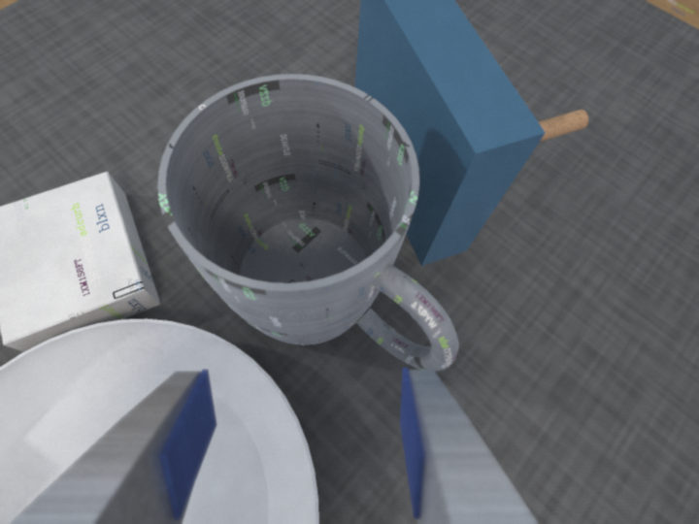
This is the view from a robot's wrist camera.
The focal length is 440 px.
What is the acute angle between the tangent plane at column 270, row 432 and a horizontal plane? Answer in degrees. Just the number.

26

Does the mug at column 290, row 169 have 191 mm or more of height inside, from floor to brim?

No

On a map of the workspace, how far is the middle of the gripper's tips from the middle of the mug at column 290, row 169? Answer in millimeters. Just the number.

78

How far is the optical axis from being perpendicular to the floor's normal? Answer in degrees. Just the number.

66

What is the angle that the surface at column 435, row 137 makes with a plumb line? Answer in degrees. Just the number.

0

